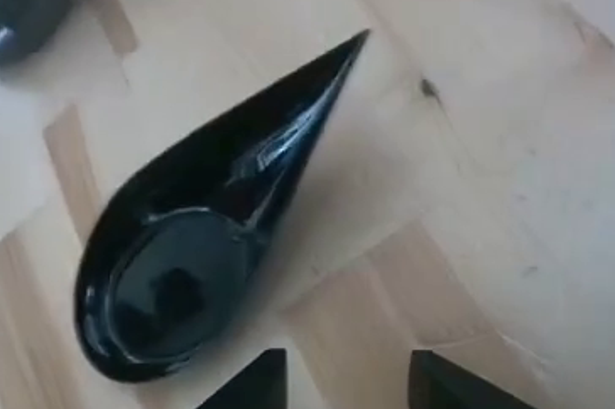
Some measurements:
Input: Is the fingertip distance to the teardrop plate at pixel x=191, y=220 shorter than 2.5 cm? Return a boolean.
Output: false
